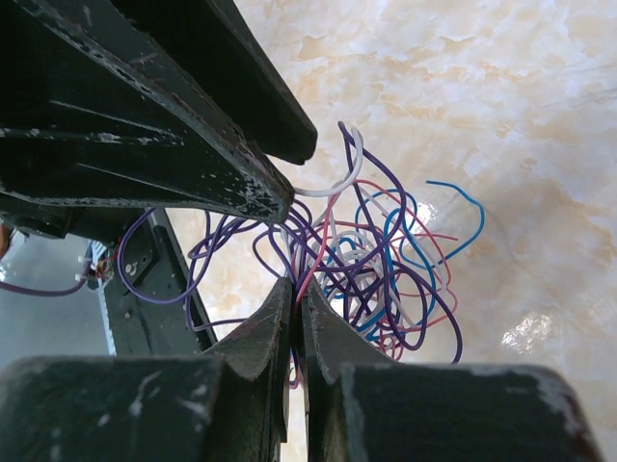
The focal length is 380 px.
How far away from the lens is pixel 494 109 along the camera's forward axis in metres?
0.24

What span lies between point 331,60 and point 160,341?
0.32 m

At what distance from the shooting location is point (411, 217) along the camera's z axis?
25.5 centimetres

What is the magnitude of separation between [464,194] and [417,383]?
0.23 m

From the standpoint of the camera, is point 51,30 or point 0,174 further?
point 0,174

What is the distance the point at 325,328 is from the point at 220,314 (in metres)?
0.27

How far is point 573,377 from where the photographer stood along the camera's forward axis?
7.16 inches

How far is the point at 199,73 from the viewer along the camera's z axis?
4.37 inches

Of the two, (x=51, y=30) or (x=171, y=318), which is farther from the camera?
(x=171, y=318)

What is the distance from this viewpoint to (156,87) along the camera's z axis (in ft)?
0.28

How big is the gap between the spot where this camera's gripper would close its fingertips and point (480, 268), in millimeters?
127

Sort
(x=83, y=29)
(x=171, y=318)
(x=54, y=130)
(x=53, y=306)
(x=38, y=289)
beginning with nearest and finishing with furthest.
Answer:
(x=83, y=29) < (x=54, y=130) < (x=171, y=318) < (x=53, y=306) < (x=38, y=289)

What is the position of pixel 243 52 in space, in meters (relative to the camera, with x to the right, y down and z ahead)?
(-0.019, -0.052, 0.108)

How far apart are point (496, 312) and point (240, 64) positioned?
7.29 inches

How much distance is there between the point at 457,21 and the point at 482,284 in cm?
19.7

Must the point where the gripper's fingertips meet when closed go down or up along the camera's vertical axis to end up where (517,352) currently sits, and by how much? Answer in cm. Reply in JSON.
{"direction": "down", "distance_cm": 4.3}

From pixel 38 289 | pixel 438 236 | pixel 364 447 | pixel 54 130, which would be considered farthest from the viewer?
pixel 38 289

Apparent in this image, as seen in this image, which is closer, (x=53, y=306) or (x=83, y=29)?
(x=83, y=29)

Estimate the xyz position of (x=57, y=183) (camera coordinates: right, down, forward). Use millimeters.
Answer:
(-73, -15, 109)

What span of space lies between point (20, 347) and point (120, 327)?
294 mm

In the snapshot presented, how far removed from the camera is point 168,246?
419mm

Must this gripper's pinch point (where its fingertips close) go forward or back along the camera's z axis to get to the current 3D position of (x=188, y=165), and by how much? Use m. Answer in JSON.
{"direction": "back", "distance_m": 0.043}

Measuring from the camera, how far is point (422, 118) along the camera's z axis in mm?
273

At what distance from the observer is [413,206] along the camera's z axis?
0.846 ft

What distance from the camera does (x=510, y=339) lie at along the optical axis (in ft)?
0.66

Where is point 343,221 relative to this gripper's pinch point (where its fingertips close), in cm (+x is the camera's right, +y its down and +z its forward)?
(3.0, -3.0, 13.8)

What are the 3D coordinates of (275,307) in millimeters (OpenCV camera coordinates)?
(-9, 21, 108)
